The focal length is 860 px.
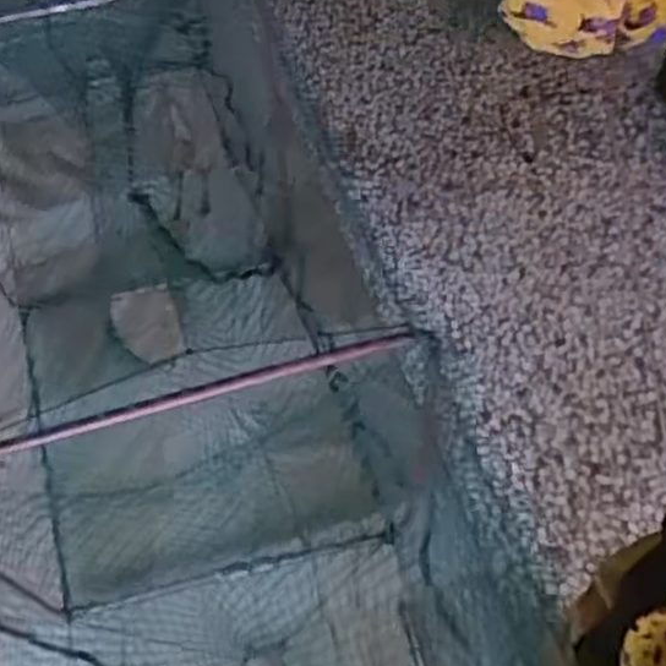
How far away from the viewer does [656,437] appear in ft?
4.426

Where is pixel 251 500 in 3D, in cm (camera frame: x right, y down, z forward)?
(-5.3, 10.5, 56.0)

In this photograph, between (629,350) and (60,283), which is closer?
(60,283)

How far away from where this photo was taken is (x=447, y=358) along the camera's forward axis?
141.7cm

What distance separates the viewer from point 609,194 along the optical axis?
5.170ft

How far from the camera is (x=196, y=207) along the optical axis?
2.213 feet

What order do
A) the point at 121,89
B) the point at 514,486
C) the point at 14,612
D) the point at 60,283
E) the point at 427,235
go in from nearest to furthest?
the point at 14,612
the point at 60,283
the point at 121,89
the point at 514,486
the point at 427,235

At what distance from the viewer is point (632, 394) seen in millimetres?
1392

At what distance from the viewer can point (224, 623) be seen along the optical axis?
1.711 ft

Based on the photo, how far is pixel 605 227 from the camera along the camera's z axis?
154.2 centimetres

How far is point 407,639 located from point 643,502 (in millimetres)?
871

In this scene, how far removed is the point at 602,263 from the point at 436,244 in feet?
0.909

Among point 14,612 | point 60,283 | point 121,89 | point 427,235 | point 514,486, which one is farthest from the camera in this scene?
point 427,235

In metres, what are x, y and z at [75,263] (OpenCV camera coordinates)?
(-0.195, -0.052, 0.633)

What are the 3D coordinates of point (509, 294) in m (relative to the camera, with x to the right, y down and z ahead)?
(0.292, -0.068, 1.472)

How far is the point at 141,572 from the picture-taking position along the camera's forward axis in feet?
1.739

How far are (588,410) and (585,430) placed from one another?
3.4cm

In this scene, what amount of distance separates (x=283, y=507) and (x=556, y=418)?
891mm

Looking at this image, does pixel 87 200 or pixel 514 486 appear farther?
pixel 514 486

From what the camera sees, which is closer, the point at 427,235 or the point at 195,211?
the point at 195,211

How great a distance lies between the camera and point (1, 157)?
692mm

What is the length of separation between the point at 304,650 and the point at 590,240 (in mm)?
1151

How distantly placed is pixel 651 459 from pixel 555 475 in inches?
5.48
